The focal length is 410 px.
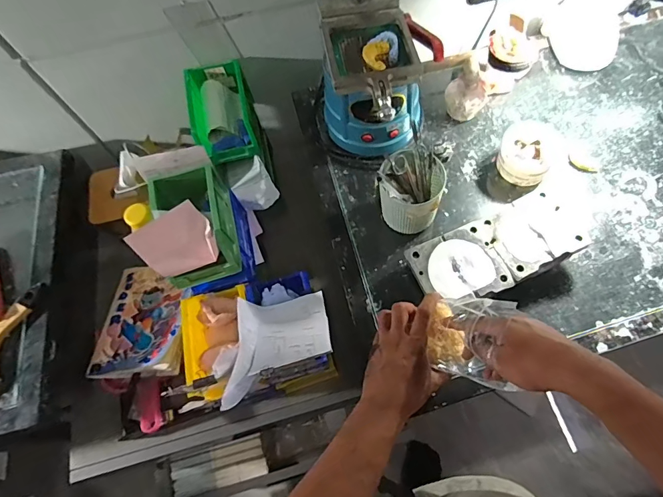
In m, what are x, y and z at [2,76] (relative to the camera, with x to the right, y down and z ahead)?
(-0.754, -0.402, 1.025)

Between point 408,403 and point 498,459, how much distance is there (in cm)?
90.3

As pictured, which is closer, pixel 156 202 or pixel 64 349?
pixel 156 202

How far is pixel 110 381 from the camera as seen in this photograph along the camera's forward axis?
74.9 centimetres

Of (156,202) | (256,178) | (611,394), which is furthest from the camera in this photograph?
(256,178)

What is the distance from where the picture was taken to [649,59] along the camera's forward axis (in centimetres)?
73.6

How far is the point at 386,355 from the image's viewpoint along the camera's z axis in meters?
0.503

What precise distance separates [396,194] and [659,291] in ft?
1.397

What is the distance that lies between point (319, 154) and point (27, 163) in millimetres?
547

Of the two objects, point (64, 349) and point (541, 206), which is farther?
point (64, 349)

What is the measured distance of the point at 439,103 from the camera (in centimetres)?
75.8

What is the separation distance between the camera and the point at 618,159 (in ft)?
2.169

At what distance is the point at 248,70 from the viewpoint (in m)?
0.879

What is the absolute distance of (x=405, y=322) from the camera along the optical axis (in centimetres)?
51.6

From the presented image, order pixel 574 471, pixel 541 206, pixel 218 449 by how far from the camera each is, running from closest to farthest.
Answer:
pixel 541 206
pixel 218 449
pixel 574 471

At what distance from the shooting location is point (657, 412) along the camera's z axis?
12.14 inches

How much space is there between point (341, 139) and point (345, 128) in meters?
0.031

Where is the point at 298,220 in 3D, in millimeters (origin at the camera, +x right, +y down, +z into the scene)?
(-66, -62, 881)

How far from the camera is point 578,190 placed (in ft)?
2.083

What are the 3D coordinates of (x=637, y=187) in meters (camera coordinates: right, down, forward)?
(0.518, -0.104, 0.631)

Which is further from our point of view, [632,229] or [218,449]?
[218,449]

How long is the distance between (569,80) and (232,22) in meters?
0.645

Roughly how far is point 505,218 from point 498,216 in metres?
0.011
